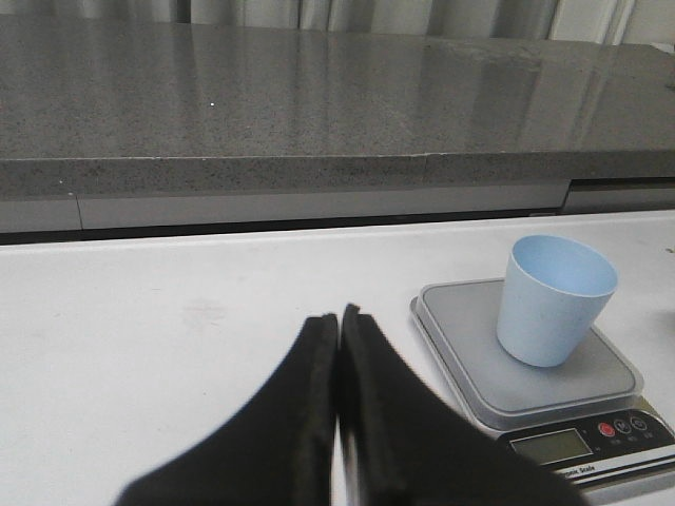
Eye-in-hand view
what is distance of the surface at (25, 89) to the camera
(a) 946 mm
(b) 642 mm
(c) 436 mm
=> b
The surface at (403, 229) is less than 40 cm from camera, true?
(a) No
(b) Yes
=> a
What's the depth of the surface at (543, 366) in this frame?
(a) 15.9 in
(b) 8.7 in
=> a
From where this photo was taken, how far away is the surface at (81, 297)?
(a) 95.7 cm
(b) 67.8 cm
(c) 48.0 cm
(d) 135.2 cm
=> c
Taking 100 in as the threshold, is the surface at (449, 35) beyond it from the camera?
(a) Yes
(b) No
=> b
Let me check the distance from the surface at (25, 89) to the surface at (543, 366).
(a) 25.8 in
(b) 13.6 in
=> a
